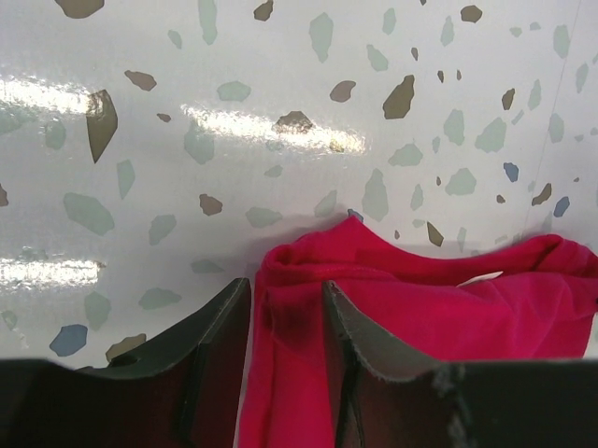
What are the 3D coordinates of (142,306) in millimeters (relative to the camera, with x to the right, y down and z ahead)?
(-72, 35, 160)

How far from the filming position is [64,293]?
0.148 metres

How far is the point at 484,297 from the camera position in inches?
7.12

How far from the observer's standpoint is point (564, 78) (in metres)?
0.219

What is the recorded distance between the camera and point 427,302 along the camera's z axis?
169 millimetres

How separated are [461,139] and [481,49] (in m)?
0.048

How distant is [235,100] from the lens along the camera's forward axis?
15.5cm

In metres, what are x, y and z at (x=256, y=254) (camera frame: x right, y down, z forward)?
(-0.023, 0.013, 0.173)

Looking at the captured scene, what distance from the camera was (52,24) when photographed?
0.128 meters

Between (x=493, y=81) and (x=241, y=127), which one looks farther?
(x=493, y=81)

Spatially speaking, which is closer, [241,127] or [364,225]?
[241,127]

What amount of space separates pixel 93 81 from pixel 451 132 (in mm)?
171

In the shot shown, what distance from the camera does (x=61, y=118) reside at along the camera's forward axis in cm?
13.4

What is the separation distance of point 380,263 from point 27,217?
0.517ft

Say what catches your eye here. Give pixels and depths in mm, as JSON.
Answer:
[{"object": "red cloth", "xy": [438, 307], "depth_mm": 169}]

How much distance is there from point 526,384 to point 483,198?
20.5cm

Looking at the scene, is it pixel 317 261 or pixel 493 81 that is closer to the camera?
pixel 317 261

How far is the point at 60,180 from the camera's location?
0.139 m
